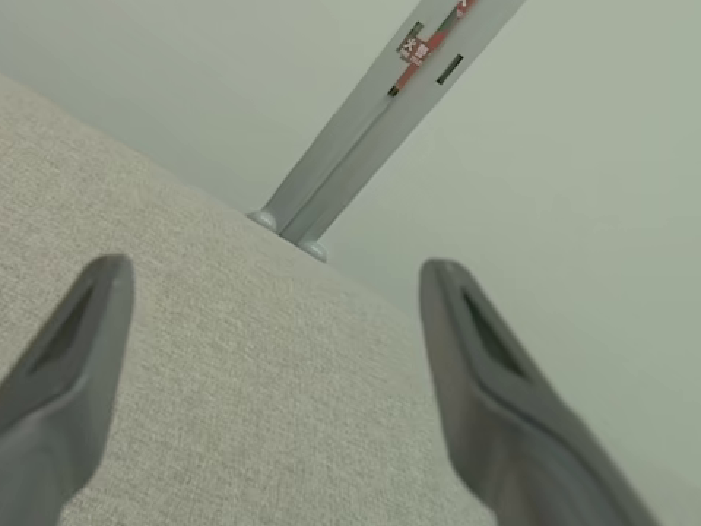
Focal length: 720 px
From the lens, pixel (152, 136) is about 73.8 cm away.
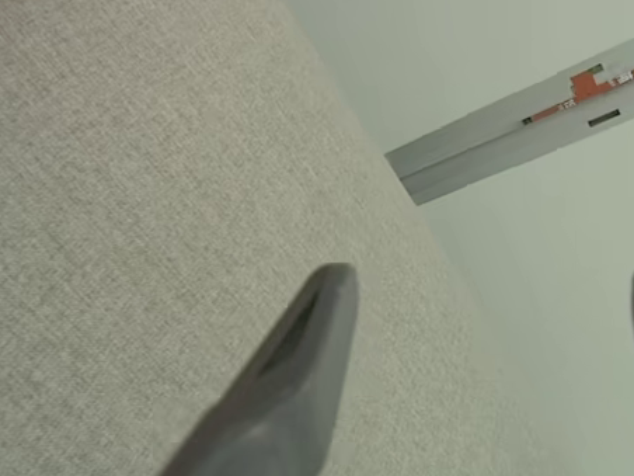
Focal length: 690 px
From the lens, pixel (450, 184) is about 78.0 cm away.
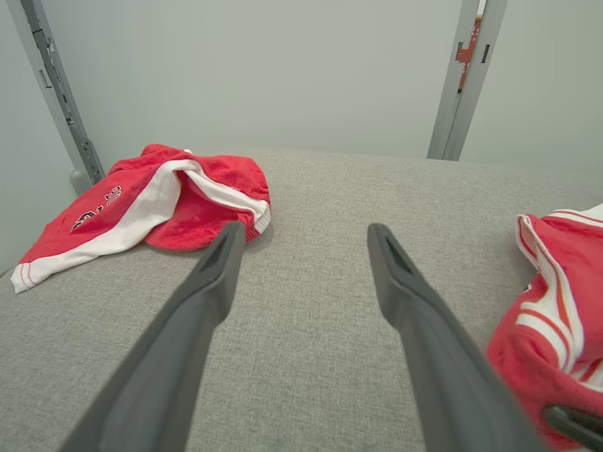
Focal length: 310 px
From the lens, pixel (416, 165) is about 43.3 cm away.
